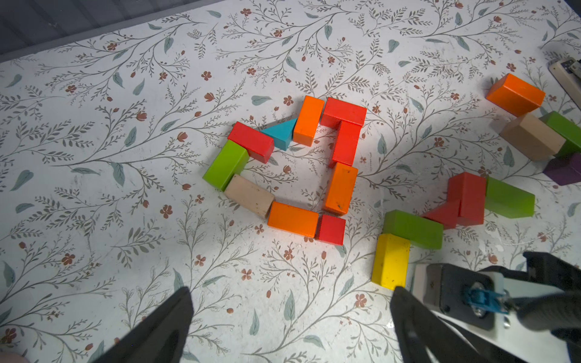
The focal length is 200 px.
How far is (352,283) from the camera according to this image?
259mm

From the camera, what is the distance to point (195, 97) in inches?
12.82

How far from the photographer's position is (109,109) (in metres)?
0.317

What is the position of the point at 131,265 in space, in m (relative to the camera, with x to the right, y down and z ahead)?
(-0.202, 0.101, 0.258)

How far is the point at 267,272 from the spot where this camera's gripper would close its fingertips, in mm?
177

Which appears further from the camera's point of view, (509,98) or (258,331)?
(509,98)

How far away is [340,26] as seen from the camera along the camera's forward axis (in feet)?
1.224

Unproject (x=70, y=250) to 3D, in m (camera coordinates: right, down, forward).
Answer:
(-0.283, 0.084, 0.261)

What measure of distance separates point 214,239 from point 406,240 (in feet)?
0.796

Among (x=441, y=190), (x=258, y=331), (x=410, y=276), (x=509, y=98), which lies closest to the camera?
(x=258, y=331)

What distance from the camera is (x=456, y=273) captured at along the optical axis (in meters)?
0.141

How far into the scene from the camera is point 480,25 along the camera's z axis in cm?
38.2

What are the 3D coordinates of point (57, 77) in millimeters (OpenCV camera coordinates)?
(-378, -157, 329)

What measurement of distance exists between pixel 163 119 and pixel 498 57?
58.1 centimetres

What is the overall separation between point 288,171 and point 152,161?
19.8cm

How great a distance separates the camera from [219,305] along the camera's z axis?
0.813 feet

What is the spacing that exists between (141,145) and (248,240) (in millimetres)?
210

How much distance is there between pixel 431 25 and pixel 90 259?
2.121 feet

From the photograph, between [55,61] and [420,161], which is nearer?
[420,161]

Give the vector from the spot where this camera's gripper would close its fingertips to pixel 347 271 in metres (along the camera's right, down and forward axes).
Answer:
(0.073, 0.059, 0.167)

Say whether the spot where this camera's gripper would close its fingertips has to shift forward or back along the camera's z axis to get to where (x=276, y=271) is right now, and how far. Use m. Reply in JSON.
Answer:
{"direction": "forward", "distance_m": 0.165}

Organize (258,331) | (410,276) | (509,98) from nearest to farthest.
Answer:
(258,331) → (410,276) → (509,98)

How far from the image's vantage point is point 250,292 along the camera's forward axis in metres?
0.253

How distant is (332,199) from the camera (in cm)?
25.8

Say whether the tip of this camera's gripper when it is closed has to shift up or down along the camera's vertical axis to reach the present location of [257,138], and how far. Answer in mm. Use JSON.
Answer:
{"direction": "up", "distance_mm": 104}

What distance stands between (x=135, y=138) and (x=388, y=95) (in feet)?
1.317
